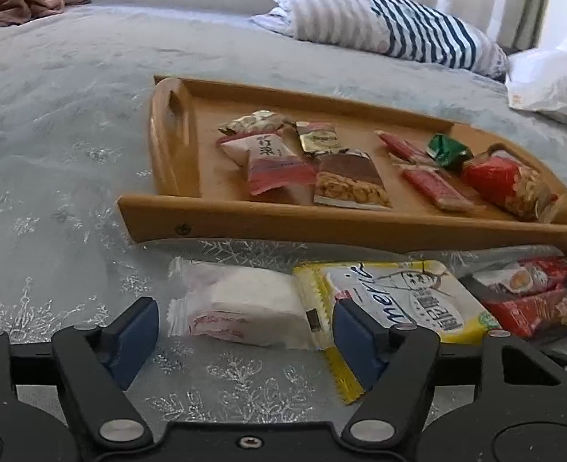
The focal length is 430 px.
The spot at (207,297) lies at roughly 16.4 cm from the camera.
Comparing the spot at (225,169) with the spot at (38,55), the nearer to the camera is the spot at (225,169).
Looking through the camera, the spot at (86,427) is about 6.1 cm away.
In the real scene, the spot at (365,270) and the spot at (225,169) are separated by 12.8 cm, point to point.
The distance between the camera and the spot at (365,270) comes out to 20.2 cm.
